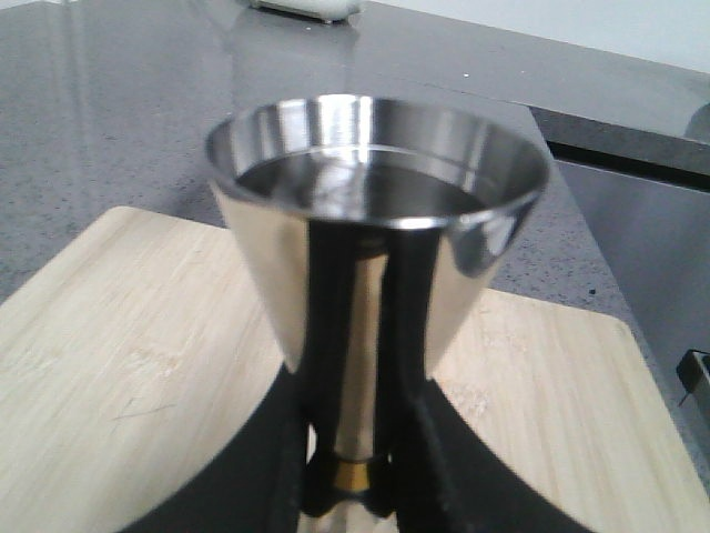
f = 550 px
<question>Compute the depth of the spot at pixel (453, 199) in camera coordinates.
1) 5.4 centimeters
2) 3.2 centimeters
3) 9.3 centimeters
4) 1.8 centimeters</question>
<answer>3) 9.3 centimeters</answer>
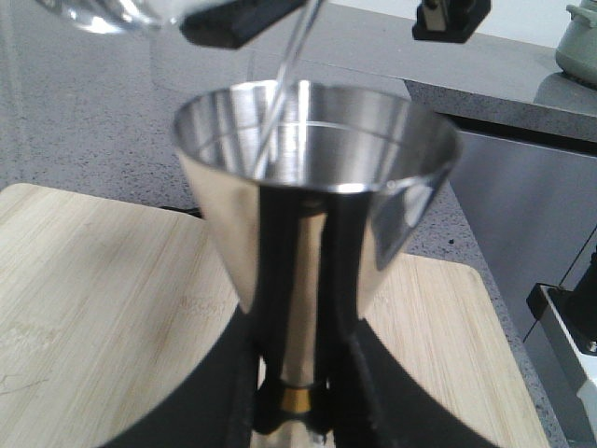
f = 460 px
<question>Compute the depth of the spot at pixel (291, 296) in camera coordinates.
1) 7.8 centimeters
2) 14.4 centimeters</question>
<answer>1) 7.8 centimeters</answer>
